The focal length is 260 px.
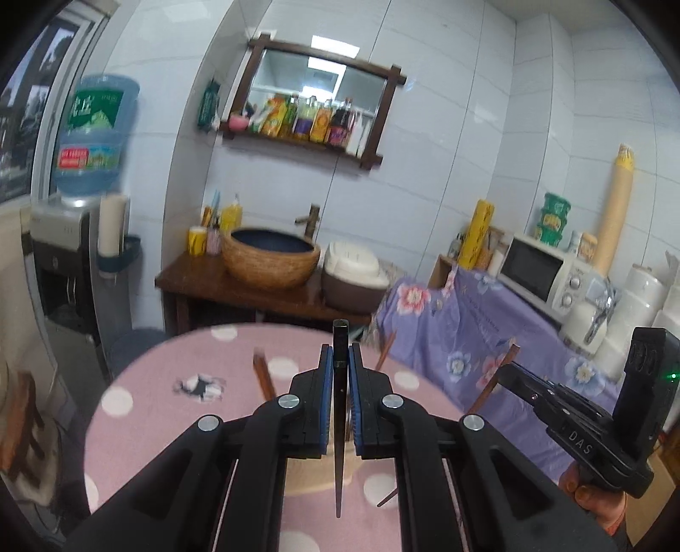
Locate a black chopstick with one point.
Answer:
(339,425)

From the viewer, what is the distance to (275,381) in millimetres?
515

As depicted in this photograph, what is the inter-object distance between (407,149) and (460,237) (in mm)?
558

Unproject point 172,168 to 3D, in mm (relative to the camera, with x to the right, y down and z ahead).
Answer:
(-560, -389, 675)

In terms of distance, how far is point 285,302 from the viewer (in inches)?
33.38

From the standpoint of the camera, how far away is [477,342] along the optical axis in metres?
0.970

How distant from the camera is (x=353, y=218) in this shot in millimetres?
1250

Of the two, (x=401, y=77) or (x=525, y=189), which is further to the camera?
(x=525, y=189)

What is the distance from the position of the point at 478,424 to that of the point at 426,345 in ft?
3.024

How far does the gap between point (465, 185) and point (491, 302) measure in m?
0.694

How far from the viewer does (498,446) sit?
5.4cm

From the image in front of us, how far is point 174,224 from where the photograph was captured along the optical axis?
2.696 feet

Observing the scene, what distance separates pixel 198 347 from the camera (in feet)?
1.725

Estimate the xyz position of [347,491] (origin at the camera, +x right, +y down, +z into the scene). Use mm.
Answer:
(11, 328, 317)

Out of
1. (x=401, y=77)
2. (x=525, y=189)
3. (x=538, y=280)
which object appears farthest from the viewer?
(x=525, y=189)

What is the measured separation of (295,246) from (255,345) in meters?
0.574

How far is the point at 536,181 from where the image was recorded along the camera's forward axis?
938 millimetres

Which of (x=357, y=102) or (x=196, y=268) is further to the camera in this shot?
(x=357, y=102)
